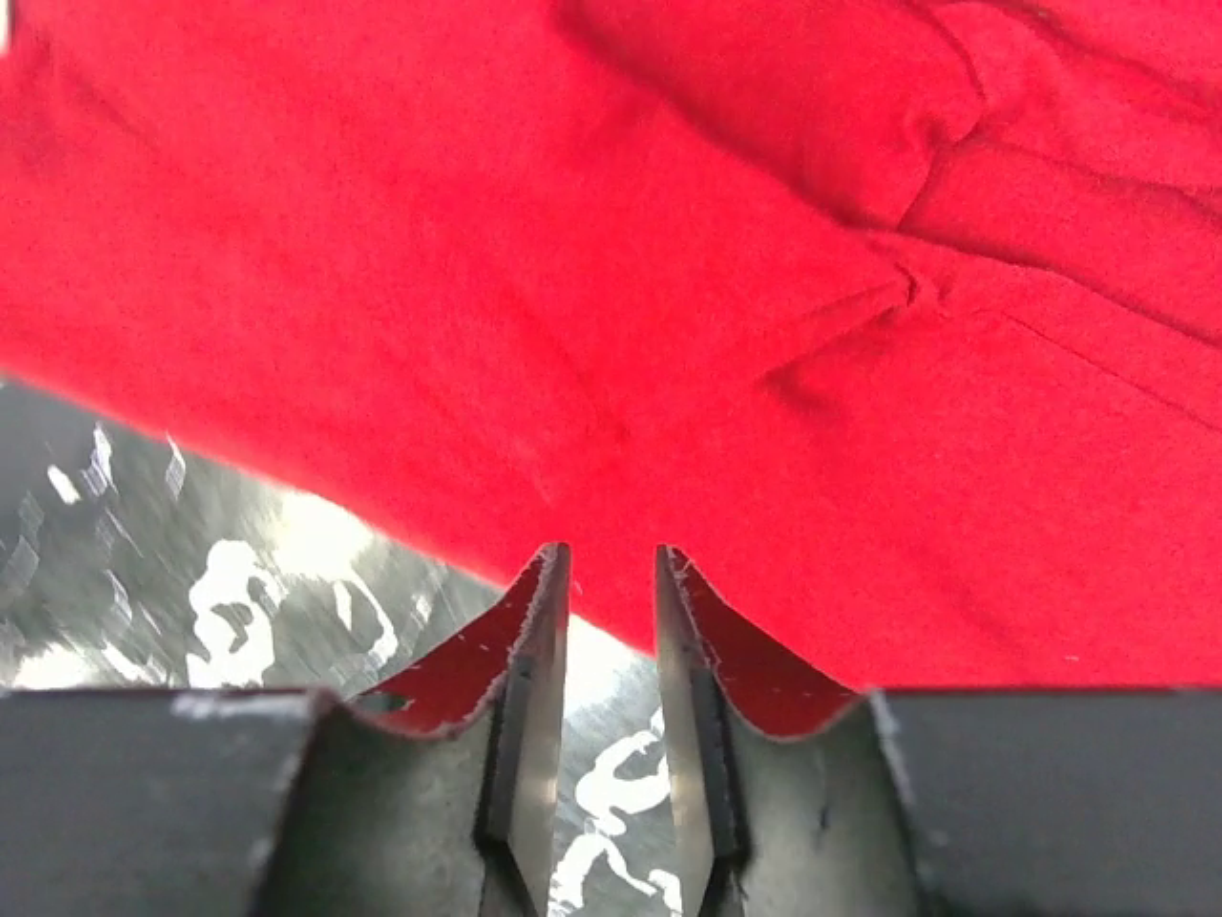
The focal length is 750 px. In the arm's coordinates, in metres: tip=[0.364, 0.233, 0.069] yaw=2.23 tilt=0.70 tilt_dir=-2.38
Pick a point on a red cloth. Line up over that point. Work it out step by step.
Red cloth: at (825, 297)
Spot straight below the gripper: (627, 509)
Gap right in the image ≈ 0.048 m
Gap up in the image ≈ 0.052 m
Image right, in the arm's axes = (cos(yaw), sin(yaw)) = (cos(2.23), sin(2.23)) = (-0.612, 0.790)
Image up, in the arm's axes = (-sin(yaw), cos(yaw)) = (-0.790, -0.612)
Move = gap right × image right + gap up × image up = 0.048 × (-0.612, 0.790) + 0.052 × (-0.790, -0.612) = (-0.070, 0.006) m
New position = tip + move = (0.364, 0.233) + (-0.070, 0.006) = (0.294, 0.239) m
Length of the move = √((-0.070)² + 0.006²) = 0.070 m
Lined up to begin with (within 0.02 m)? 0.070 ≥ 0.02, so no
